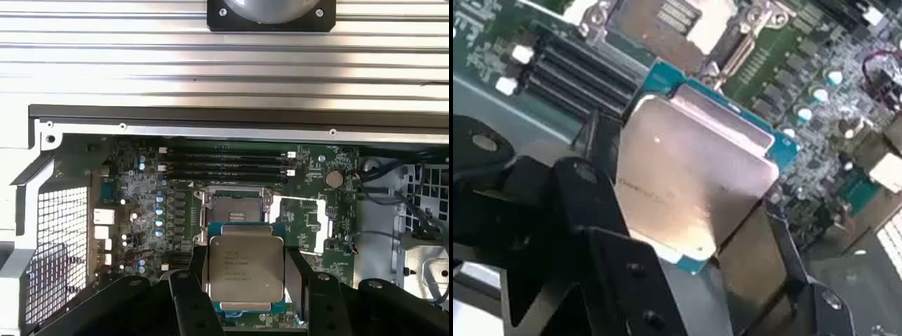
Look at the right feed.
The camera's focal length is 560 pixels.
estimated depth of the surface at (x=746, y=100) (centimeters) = 32.8
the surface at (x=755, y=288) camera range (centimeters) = 13.5
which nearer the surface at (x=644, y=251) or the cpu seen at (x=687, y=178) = surface at (x=644, y=251)
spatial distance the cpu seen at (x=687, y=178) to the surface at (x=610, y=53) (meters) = 0.181
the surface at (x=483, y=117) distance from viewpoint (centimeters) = 29.6
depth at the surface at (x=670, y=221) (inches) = 6.0
